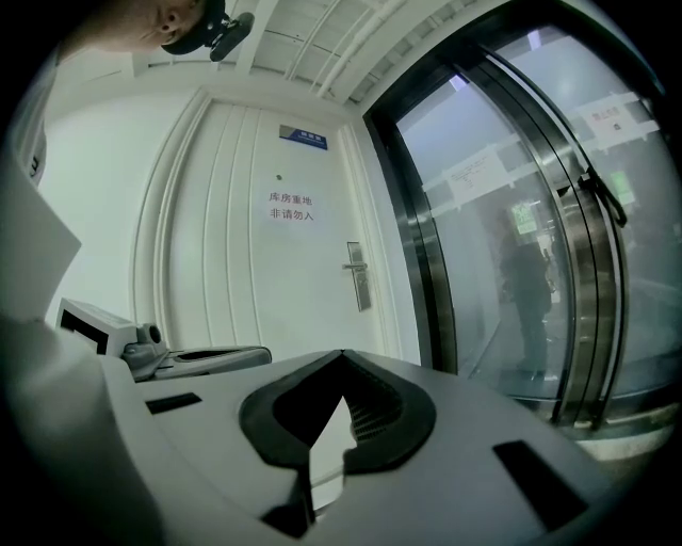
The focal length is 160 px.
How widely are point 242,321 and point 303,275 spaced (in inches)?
10.63

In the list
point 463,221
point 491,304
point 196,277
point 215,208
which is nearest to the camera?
point 196,277

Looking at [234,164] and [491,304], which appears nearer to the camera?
[234,164]

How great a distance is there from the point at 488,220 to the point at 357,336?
0.844 metres

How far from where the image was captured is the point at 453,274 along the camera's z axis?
79.1cm

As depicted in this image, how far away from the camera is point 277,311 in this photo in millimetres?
530

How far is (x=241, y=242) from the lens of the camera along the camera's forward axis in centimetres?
50.1

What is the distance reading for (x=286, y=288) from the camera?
1.845 feet

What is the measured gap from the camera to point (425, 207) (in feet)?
2.889

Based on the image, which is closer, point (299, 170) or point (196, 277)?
point (196, 277)

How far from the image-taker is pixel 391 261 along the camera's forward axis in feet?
2.685

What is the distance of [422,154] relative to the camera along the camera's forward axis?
2.742ft

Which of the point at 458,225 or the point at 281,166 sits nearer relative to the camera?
the point at 281,166

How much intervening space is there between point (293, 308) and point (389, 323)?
46.0 cm

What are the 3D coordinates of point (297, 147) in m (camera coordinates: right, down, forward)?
(-0.233, -0.628, 0.685)

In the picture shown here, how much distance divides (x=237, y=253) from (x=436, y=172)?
1.095m

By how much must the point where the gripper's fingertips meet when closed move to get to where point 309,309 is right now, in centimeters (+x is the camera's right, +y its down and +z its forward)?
(-12.3, 9.4, 49.0)

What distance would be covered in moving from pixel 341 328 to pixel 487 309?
0.735 m

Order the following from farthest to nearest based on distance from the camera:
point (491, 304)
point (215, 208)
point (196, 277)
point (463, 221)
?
point (463, 221) → point (491, 304) → point (215, 208) → point (196, 277)

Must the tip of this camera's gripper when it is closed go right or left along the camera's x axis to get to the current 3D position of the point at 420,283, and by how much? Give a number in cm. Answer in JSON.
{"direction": "right", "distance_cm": 43.8}

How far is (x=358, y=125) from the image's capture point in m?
0.968

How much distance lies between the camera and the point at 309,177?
0.695m

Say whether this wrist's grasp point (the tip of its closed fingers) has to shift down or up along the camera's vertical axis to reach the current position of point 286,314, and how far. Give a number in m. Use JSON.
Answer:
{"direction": "down", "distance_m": 0.100}

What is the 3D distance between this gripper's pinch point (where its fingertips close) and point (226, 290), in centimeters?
50.6

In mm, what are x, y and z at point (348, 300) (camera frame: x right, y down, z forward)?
(24, 128, 701)

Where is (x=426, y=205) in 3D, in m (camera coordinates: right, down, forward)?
(0.504, -0.400, 0.874)

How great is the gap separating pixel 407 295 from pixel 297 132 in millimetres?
1086
